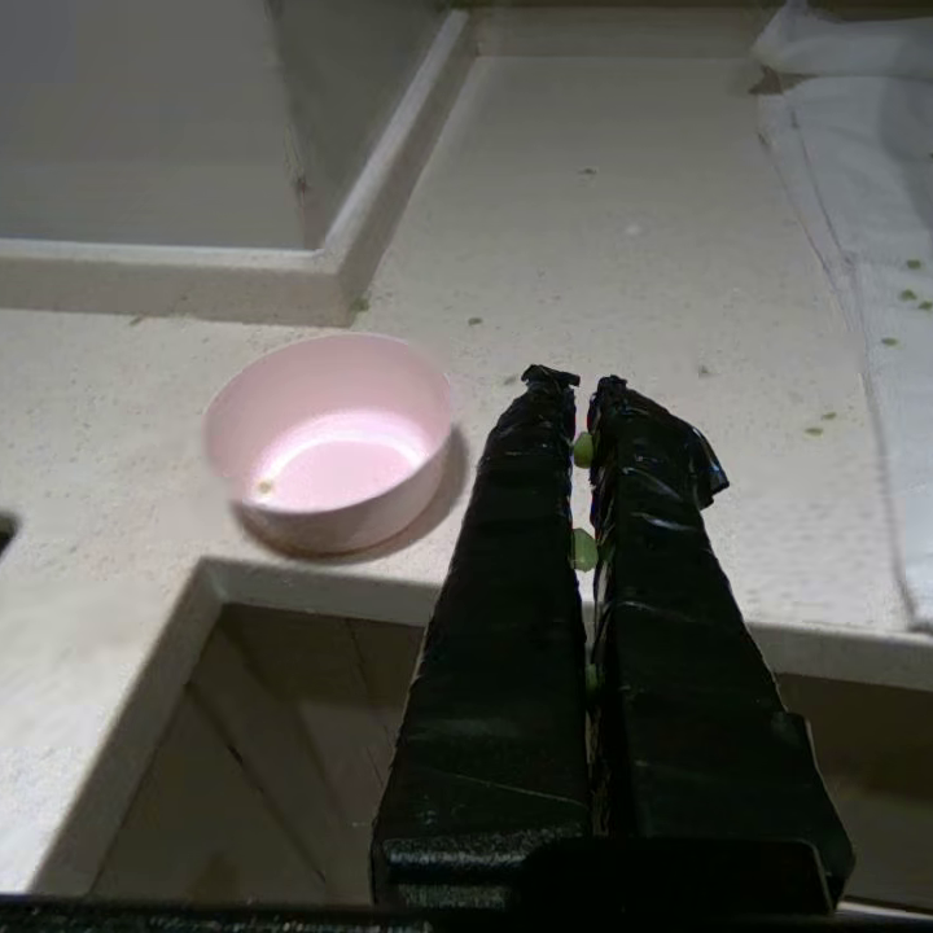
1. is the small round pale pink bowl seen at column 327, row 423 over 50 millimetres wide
yep
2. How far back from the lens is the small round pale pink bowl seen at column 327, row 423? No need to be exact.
Its depth is about 457 millimetres.
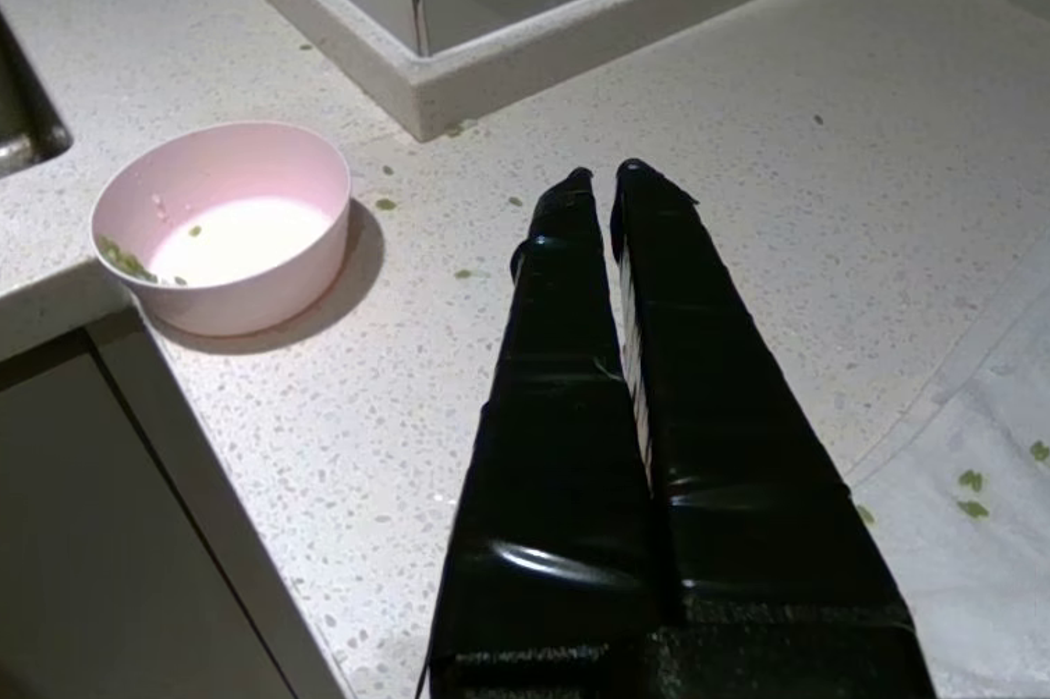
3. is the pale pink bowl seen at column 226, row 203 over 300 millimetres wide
nope
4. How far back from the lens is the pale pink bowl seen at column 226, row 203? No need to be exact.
Its depth is about 481 millimetres.
